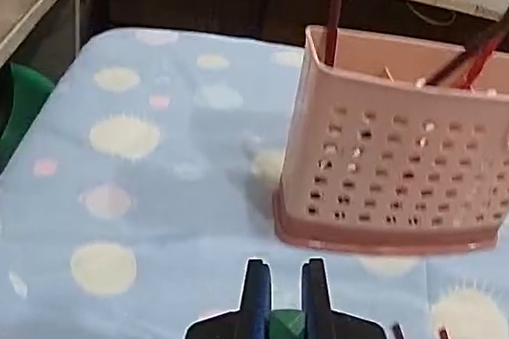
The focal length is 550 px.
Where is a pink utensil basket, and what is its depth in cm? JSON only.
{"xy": [395, 163], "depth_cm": 35.1}
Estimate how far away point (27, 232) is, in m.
0.35
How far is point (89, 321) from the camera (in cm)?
30.6
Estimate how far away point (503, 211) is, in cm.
40.2
